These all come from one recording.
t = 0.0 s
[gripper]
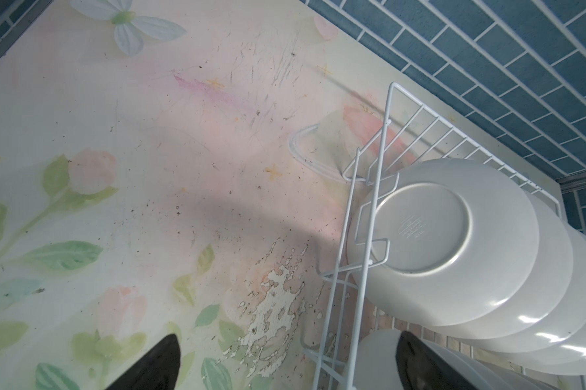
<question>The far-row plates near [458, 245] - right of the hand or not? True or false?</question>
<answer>true</answer>
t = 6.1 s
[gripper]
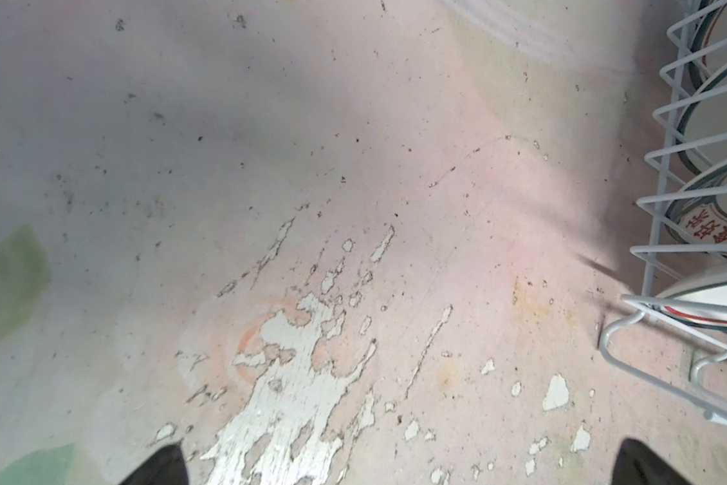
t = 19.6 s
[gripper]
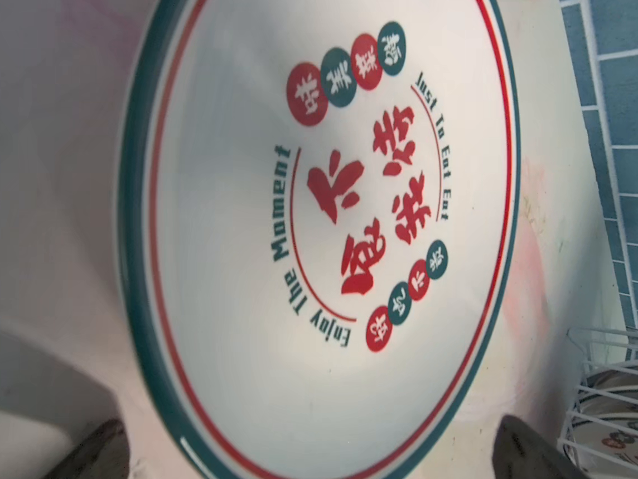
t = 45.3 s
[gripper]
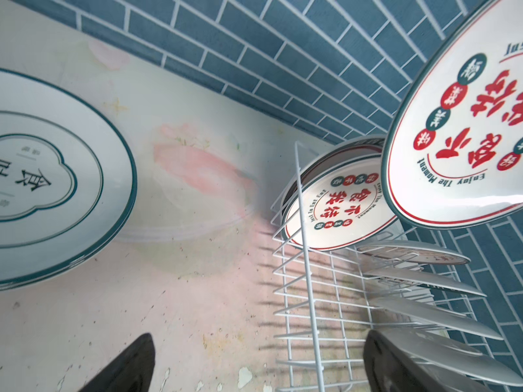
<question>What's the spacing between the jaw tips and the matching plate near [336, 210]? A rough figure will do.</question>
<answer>28 centimeters</answer>
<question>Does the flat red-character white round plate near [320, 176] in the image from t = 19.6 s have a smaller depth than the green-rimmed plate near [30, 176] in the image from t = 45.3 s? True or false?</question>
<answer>true</answer>
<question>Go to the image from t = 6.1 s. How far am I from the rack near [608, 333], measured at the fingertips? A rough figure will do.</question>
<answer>21 centimeters</answer>
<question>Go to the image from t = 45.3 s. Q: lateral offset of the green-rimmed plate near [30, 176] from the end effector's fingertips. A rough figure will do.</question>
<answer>21 centimeters left</answer>
